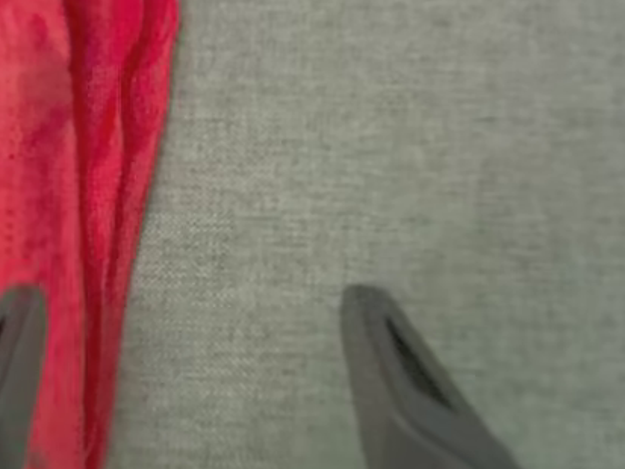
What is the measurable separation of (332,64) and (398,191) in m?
0.03

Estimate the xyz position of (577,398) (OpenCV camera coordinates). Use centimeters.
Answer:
(4.6, 2.9, 13.8)

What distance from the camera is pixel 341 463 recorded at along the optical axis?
0.432 ft

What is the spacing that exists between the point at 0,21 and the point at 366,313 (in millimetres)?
86

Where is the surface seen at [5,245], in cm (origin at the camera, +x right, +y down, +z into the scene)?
(-5.4, 0.2, 12.5)

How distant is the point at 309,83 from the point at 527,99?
41mm

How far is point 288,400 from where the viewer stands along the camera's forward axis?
0.436ft

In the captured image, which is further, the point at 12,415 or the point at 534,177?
the point at 534,177

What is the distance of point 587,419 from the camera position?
13.7 cm

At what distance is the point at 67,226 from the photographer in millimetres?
128

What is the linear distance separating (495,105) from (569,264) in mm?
32

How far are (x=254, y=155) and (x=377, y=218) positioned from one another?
2.6 cm

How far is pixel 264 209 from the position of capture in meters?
0.14

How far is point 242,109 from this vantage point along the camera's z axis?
14.3 centimetres

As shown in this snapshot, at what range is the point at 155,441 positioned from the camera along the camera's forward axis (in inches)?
5.09

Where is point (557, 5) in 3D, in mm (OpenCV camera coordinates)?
(46, -44, 154)

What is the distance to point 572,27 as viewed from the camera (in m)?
0.15

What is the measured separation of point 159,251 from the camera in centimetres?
13.6

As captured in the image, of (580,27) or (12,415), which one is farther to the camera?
(580,27)
